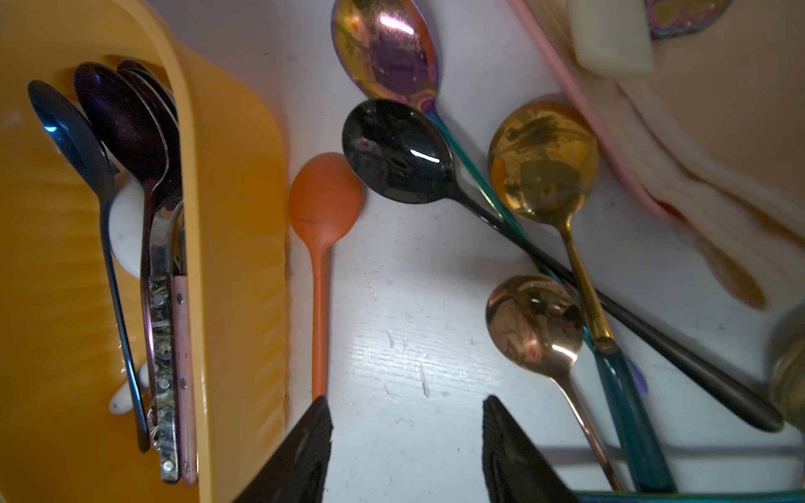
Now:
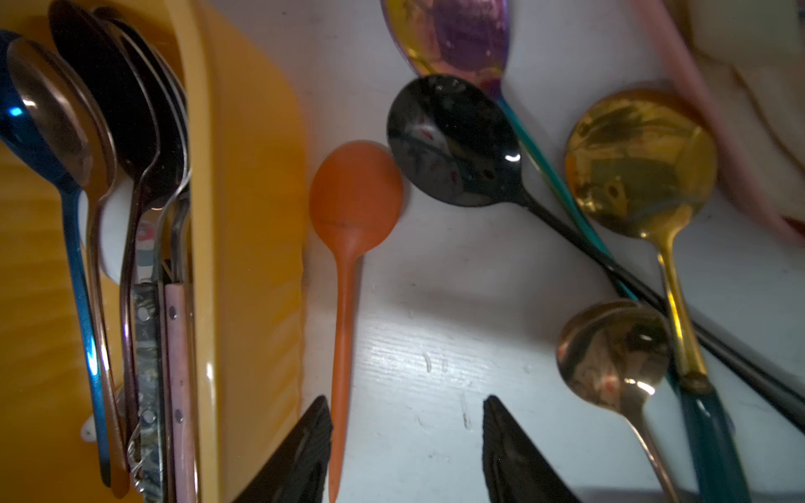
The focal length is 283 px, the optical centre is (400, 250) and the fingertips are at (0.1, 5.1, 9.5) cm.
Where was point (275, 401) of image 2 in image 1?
[260, 367]
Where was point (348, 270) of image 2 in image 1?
[320, 259]
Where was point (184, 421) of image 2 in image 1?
[187, 388]
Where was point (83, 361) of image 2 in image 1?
[114, 345]
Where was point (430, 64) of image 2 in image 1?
[374, 90]
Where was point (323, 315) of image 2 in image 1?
[304, 301]
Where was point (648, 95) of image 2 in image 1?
[549, 106]
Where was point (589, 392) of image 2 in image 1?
[515, 355]
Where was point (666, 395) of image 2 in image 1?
[587, 358]
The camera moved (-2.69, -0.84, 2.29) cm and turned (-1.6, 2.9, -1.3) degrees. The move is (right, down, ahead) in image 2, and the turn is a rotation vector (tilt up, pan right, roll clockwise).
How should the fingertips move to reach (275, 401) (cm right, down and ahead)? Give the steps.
Match in image 1: (260, 367)
Lens distortion: small
With the camera's turn undone = (260, 367) rotated by (1.6, -2.9, 1.3) degrees = (241, 357)
Parallax in y = 357 - 401 = -44 px
Pixels from centre = 357 - 250 = 107 px
Depth = (focal length * move down - pixels from centre * move ahead) / parallax = (283 * (-0.84) - 107 * 2.29) / (-44) = (-237.72 - 245.03) / (-44) = -482.75 / (-44) = 11.0 cm
Right of the camera ≈ -4.9 cm
Down from the camera ≈ 5.5 cm
From the fingertips = (right, down, depth) - fingertips = (-4.9, 5.5, 11.0) - (0.1, 5.1, 9.5) = (-5.0, 0.4, 1.5) cm
Between the fingers? maybe
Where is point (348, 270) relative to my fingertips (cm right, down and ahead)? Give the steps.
Match in image 1: (320, 259)
Lens distortion: small
With the camera's turn undone = (320, 259) rotated by (1.6, -2.9, 1.3) degrees = (304, 249)
Parallax in x = 304 - 348 = -44 px
Pixels from centre = 304 - 400 = -96 px
Depth = (focal length * move right - pixels from centre * move ahead) / parallax = (283 * (-2.69) - (-96) * 2.29) / (-44) = (-761.27 - (-219.84)) / (-44) = -541.43 / (-44) = 12.3 cm
Right of the camera = (x - centre x) * depth / focal length = (348 - 400) * 12.3 / 283 = -2.3 cm
Down from the camera = (y - centre y) * depth / focal length = (270 - 250) * 12.3 / 283 = 0.9 cm
From the fingertips = (right, down, depth) - fingertips = (-2.3, 0.9, 12.3) - (0.1, 5.1, 9.5) = (-2.4, -4.2, 2.8) cm
Between the fingers? no
